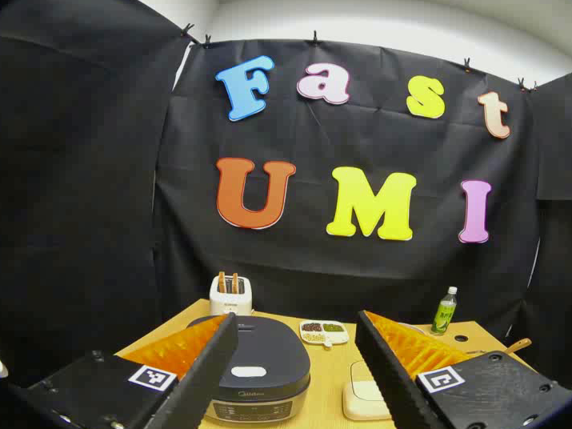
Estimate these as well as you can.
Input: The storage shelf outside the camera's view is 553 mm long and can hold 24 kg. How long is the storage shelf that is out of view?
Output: The storage shelf is 553 mm long.
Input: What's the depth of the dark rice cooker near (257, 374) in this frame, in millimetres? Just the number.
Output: 298
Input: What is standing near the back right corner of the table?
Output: It is a bottle with a pale cap.
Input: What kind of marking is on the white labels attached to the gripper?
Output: Each label has a square black-and-white marker pattern printed on it.
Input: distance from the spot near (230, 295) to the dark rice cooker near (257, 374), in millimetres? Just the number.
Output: 396
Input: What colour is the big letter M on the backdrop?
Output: Bright yellow
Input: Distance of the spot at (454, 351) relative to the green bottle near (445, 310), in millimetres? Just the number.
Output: 827
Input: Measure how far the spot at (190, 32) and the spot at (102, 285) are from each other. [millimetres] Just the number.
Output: 1422
